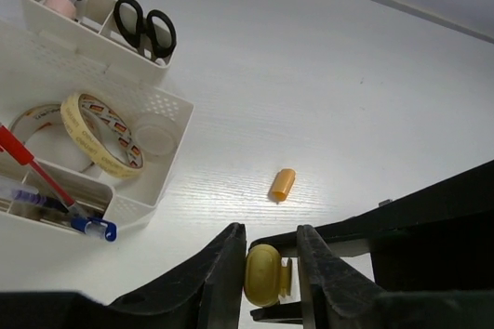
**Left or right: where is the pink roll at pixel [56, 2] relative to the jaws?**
left

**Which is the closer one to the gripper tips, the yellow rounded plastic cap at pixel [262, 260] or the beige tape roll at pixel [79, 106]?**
the yellow rounded plastic cap

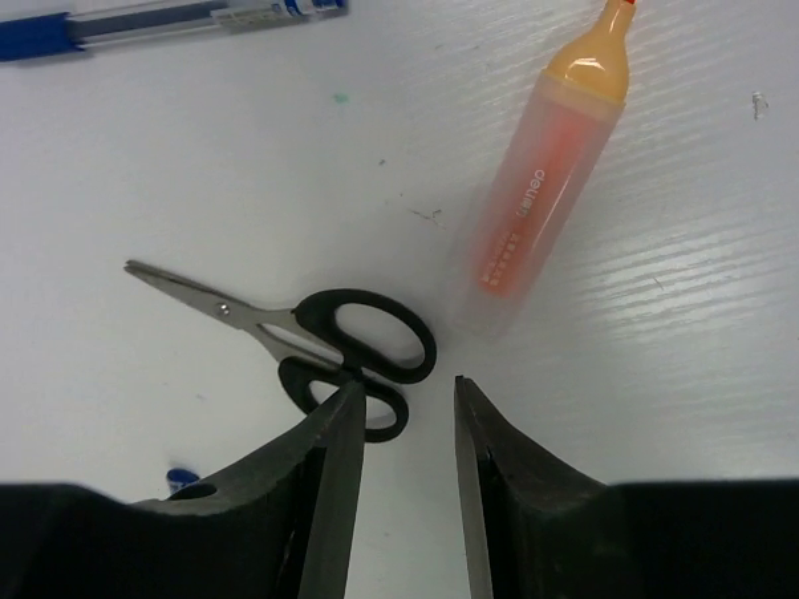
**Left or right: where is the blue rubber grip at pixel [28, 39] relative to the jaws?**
left

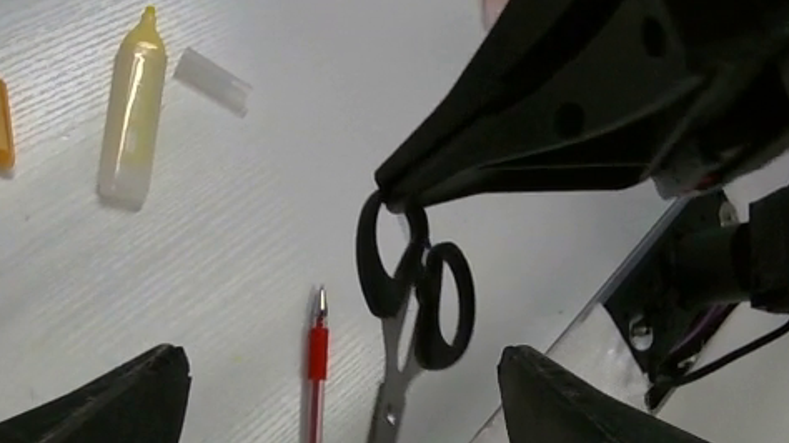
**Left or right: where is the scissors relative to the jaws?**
right

